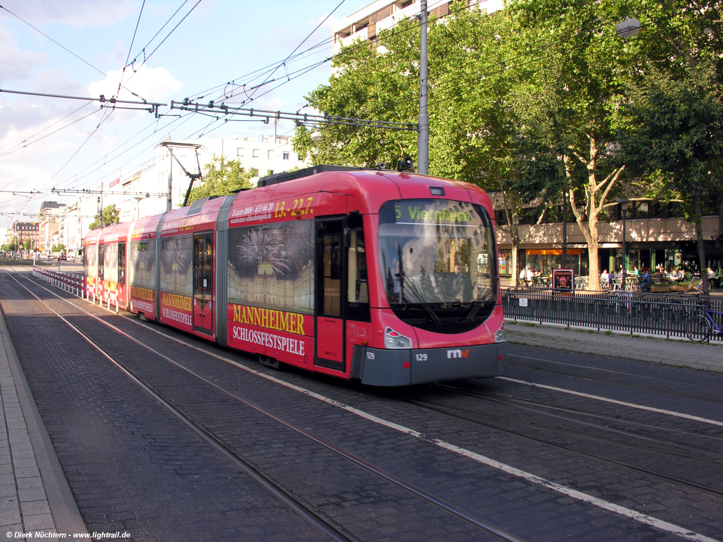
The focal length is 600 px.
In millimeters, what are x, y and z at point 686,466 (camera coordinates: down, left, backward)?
(1800, -2990, -5508)

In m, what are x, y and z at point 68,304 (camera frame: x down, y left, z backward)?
(1.46, 12.72, -26.02)

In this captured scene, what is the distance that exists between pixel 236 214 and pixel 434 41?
29.3 metres

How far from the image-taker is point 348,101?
3716 centimetres

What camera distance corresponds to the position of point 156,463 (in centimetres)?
552

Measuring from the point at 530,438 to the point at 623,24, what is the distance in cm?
1771

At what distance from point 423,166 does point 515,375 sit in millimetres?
7527

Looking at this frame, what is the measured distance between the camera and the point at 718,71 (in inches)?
1094

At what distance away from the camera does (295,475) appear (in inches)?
205

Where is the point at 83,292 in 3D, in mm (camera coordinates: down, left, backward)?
(1073, 14067, -30344)

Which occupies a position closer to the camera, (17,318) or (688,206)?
(17,318)

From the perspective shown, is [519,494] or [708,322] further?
[708,322]

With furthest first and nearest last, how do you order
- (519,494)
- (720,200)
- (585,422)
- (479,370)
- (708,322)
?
(720,200)
(708,322)
(479,370)
(585,422)
(519,494)

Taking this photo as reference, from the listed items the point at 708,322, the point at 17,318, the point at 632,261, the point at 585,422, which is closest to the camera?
the point at 585,422

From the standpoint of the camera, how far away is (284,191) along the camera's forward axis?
1022 centimetres

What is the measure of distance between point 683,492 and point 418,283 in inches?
159

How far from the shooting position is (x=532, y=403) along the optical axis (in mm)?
8039

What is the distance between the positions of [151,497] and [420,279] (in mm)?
4485

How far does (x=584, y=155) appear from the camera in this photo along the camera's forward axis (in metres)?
34.0

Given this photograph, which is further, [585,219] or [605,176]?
[585,219]

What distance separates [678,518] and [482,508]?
4.61 ft

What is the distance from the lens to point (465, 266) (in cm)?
845

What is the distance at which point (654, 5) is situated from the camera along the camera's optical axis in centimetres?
2419
